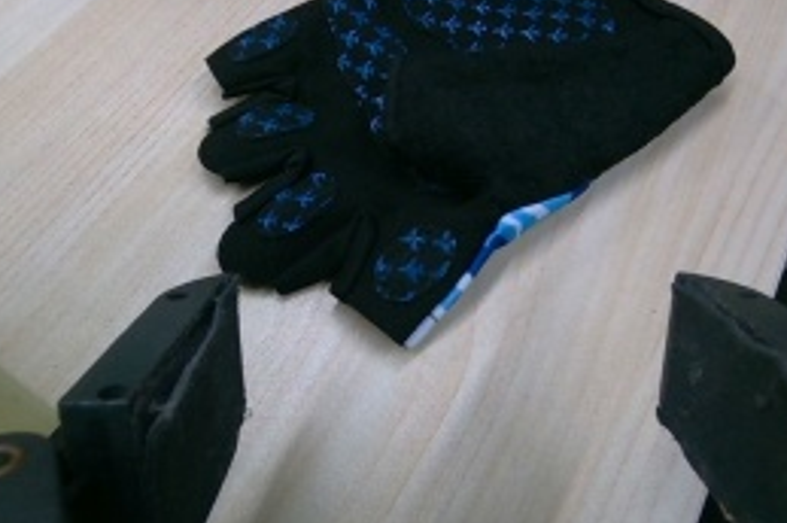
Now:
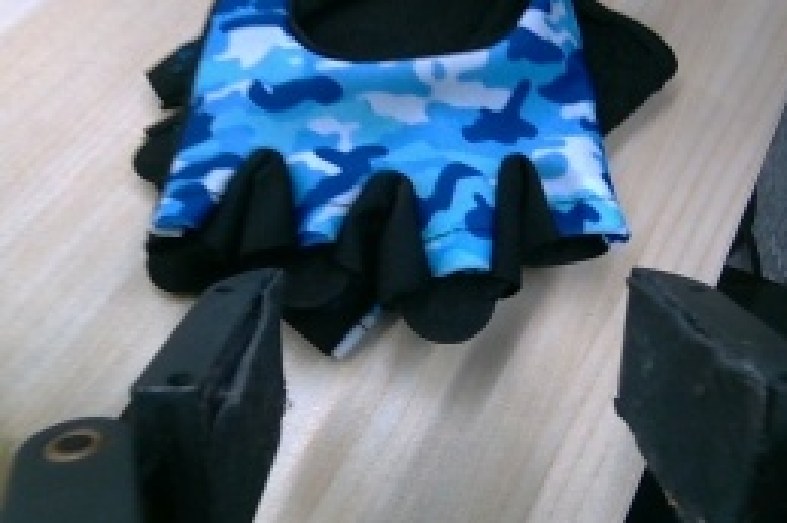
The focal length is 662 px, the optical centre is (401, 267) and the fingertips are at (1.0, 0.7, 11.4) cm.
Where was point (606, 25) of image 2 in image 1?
[666, 17]
